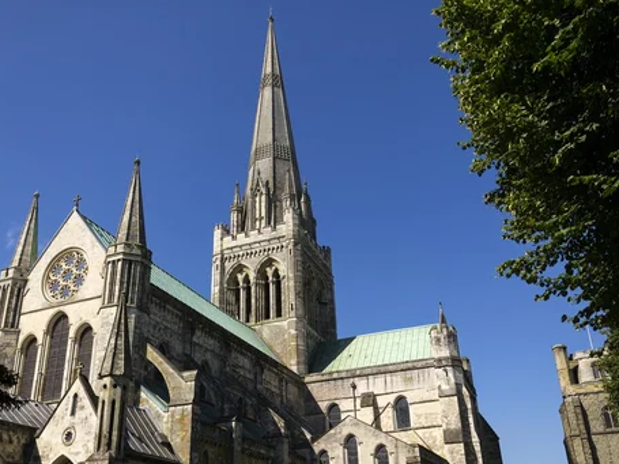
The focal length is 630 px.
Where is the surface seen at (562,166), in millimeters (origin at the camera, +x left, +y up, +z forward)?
(-4460, 1148, 11311)

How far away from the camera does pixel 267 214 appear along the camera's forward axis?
51.8 m

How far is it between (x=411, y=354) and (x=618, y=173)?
35.9 m

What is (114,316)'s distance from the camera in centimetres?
2480

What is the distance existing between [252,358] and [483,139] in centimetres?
2681

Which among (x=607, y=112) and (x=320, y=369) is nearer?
(x=607, y=112)

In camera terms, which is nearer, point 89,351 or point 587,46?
point 587,46

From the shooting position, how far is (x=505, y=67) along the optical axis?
11.9 meters

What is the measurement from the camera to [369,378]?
141 feet

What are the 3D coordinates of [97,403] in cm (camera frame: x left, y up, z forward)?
(741, -598, 2145)

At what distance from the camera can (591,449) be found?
1827 inches

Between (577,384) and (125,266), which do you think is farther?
(577,384)

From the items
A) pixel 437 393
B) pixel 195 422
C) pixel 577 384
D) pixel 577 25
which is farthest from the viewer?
pixel 577 384

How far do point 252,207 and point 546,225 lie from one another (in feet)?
138

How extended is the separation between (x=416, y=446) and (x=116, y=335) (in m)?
18.1

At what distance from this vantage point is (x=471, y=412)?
38879mm

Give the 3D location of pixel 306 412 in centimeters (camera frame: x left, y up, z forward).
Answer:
(20, -1264, 4351)

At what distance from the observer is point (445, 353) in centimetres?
4136

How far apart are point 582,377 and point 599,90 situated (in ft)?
150

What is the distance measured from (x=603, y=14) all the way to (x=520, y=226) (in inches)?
230

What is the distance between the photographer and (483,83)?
13.0m

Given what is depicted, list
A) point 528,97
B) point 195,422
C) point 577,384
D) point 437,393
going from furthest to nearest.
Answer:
point 577,384
point 437,393
point 195,422
point 528,97

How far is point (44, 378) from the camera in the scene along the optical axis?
2681 centimetres
